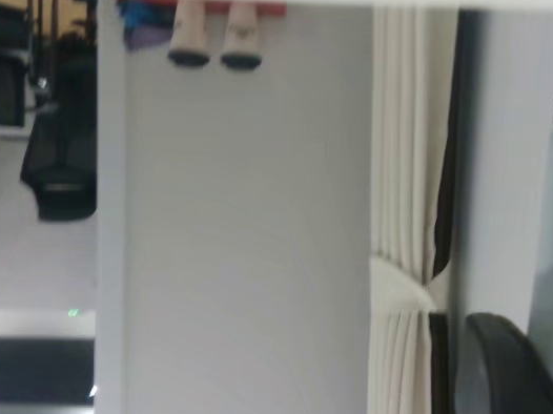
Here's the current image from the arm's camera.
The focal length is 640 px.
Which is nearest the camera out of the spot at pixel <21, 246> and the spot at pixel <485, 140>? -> The spot at pixel <485, 140>.
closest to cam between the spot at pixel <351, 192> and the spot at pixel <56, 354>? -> The spot at pixel <351, 192>.
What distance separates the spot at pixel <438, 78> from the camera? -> About 1.45 m.
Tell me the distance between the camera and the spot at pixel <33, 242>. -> About 3.76 m.
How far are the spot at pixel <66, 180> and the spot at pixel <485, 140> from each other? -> About 2.50 m.
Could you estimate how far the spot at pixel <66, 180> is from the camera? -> About 3.32 m.
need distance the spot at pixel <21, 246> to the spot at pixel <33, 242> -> About 0.07 m.
